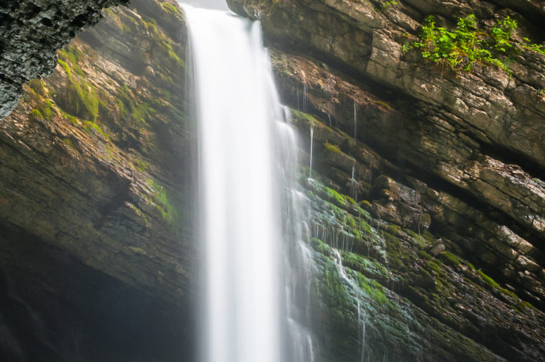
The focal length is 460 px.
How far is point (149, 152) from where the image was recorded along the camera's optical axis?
11130 mm

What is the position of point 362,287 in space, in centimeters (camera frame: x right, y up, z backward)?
(206, -265, -1188)

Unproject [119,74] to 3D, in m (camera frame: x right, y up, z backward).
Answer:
(-3.75, 2.59, -11.05)

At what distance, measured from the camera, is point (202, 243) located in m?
11.4

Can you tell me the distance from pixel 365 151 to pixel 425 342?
5003mm

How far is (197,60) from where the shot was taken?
12829 mm

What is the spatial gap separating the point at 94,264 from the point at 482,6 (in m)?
11.4

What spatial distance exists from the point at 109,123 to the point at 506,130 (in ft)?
30.8

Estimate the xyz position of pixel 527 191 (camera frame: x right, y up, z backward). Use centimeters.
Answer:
(567, -35, -1246)

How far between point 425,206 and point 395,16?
15.7 ft

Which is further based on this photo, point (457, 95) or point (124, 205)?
point (457, 95)

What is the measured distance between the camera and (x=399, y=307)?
39.3ft

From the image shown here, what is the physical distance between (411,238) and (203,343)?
5.88m

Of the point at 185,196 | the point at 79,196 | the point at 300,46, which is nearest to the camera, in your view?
the point at 79,196

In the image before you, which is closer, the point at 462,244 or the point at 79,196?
the point at 79,196

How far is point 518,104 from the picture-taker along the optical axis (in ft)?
41.9

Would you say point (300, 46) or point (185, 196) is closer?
point (185, 196)

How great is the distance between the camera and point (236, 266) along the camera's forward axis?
11845 mm

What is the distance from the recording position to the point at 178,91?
1213cm

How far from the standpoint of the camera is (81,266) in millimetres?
10914

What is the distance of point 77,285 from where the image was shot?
11364 mm

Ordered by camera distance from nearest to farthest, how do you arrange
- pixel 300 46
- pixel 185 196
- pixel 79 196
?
pixel 79 196 < pixel 185 196 < pixel 300 46

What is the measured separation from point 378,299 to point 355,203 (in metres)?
2.46
